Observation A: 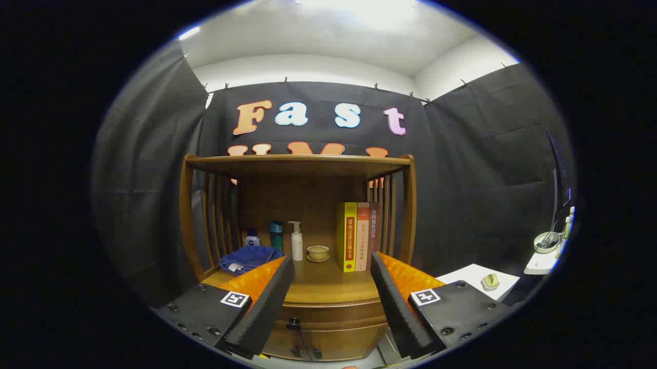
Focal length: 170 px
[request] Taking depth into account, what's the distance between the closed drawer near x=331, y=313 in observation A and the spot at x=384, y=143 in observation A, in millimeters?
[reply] 1441 millimetres
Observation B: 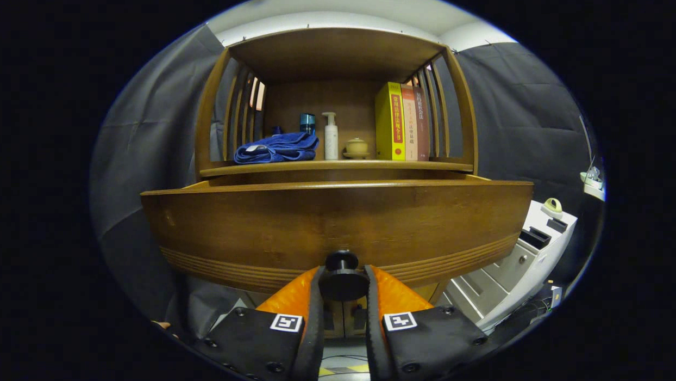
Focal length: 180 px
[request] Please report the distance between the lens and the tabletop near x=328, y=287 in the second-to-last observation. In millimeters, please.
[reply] 415 millimetres
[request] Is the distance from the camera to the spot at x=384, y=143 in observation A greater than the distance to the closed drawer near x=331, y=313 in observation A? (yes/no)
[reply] Yes
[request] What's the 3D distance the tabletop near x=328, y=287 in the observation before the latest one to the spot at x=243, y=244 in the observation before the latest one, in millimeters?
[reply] 452 millimetres
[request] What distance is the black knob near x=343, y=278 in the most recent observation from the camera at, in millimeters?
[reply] 99 millimetres
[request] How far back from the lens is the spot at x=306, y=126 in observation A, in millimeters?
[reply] 1267 millimetres
